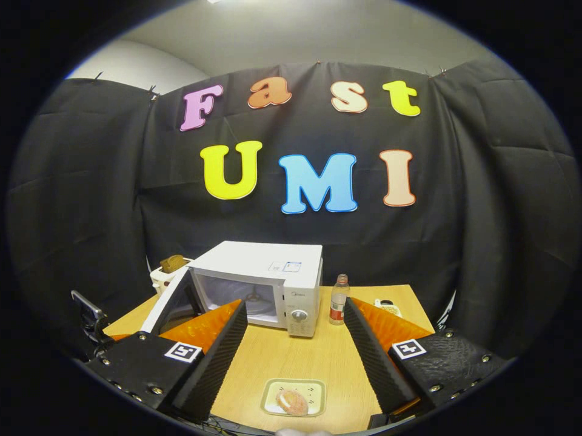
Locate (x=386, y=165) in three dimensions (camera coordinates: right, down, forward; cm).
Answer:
(43.1, -27.5, 77.6)

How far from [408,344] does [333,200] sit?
802mm

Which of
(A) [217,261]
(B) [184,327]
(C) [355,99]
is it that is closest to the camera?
(B) [184,327]

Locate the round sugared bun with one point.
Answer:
(292, 401)

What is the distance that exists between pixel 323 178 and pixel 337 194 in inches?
3.99

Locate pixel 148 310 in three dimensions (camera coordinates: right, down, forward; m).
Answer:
(-0.580, 0.420, 0.543)

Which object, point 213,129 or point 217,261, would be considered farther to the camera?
point 213,129

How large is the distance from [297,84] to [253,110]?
276 millimetres

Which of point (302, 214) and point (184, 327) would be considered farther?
point (302, 214)

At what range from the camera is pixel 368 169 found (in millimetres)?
793

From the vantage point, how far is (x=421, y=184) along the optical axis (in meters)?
0.748

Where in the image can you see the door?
[171, 300]

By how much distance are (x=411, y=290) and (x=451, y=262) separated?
33.2 centimetres

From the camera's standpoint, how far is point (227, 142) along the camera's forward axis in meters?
0.849

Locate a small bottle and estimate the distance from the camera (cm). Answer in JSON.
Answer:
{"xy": [336, 300], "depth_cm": 52.1}

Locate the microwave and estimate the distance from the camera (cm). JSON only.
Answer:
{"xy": [292, 272], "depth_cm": 49.3}

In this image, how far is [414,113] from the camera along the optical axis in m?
0.695

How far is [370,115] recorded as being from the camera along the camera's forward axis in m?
0.748

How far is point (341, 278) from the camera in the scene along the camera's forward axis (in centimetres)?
52.2

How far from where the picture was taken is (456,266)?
2.351 feet

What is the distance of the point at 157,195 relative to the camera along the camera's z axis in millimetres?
901
